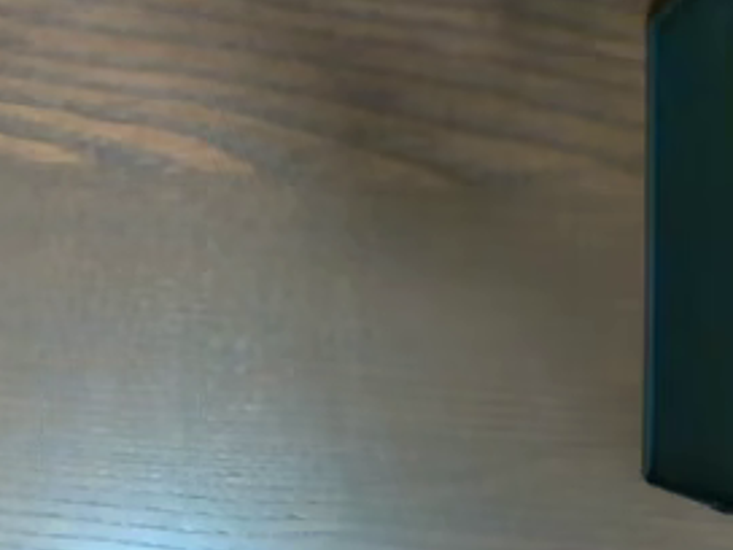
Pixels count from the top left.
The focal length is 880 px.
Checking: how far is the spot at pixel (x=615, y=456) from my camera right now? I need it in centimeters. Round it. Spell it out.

Thirty-three centimetres.

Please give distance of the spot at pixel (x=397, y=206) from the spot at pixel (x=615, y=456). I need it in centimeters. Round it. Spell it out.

Thirteen centimetres.

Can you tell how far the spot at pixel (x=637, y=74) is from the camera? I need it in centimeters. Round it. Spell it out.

Thirty-five centimetres.

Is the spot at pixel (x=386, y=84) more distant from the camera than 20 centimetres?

Yes.

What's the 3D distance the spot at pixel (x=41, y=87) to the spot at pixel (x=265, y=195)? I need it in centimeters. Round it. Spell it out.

Nine centimetres.

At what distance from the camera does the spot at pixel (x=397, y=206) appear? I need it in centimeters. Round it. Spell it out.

Thirty-three centimetres.

